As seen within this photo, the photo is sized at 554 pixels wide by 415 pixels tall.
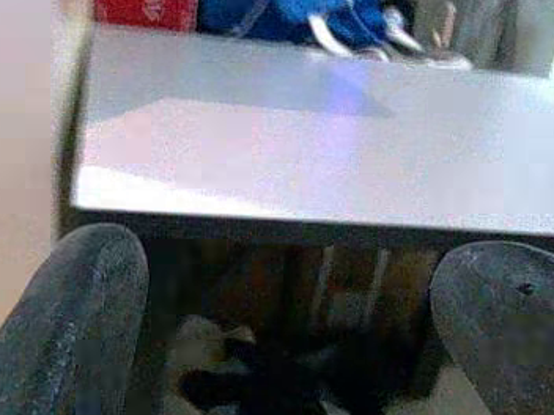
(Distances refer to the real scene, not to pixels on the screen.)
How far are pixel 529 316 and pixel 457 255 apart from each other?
0.085 ft

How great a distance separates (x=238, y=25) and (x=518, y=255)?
1100 millimetres

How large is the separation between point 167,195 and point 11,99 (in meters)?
0.139

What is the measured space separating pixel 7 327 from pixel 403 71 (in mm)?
978

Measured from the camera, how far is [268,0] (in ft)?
3.673

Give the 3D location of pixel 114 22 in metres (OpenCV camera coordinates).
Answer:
(-0.250, -0.283, 0.980)

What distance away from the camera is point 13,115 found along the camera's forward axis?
429mm

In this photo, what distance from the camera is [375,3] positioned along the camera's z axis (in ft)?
4.193

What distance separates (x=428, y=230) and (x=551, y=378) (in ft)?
1.061

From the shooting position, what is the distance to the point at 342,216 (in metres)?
0.385

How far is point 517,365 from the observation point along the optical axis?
0.082 m

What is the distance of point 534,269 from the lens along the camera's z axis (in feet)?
0.286

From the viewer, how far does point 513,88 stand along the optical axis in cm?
100.0

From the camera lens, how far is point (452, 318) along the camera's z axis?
0.103m

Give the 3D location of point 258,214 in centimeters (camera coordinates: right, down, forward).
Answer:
(-1.1, 0.4, 36.9)

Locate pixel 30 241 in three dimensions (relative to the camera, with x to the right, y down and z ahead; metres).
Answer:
(-0.184, 0.025, 0.469)

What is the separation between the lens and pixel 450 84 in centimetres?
95.0
